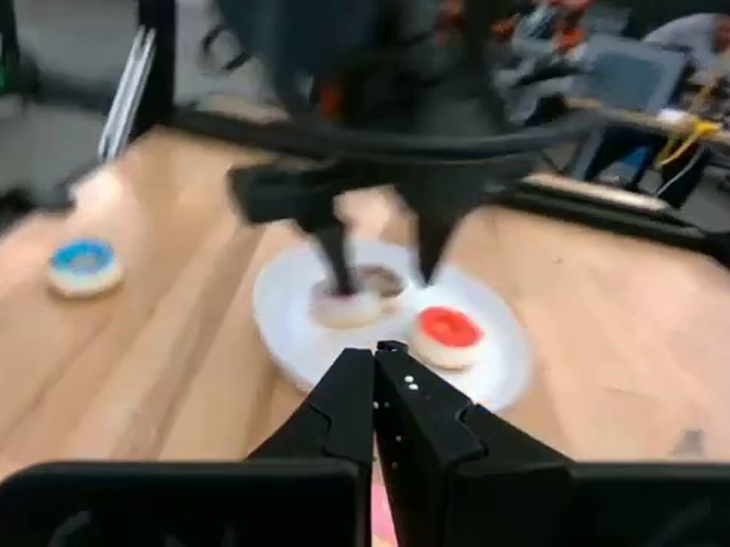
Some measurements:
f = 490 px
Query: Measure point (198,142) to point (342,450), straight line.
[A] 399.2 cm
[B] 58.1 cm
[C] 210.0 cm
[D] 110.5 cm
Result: [B]
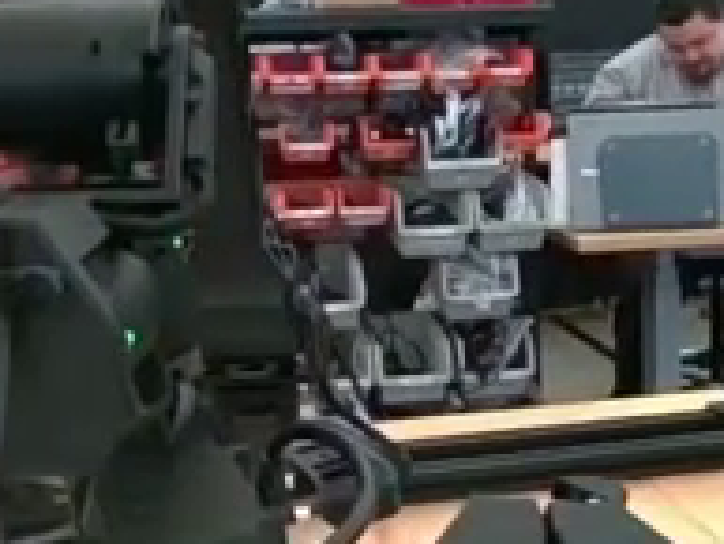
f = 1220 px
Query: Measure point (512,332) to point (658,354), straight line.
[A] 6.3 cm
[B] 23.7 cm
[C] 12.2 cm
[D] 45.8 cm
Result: [D]
